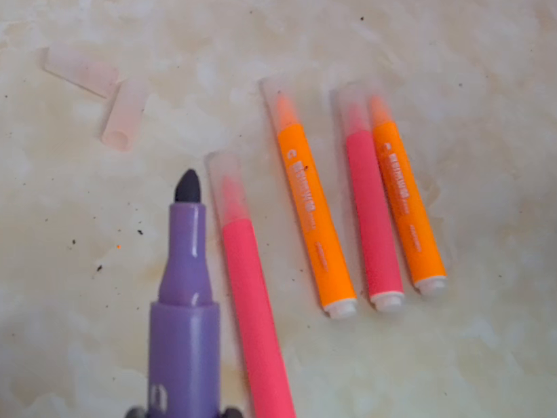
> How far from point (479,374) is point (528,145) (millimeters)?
About 190 mm, straight-line.
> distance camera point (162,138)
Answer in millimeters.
Depth: 229 mm.
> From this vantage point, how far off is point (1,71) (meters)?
0.201 m.
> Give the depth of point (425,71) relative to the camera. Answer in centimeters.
It's 36.6 cm away.
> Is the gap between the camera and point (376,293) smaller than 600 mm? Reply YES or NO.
YES
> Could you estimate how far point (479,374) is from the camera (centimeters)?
It's roughly 25.4 cm from the lens.
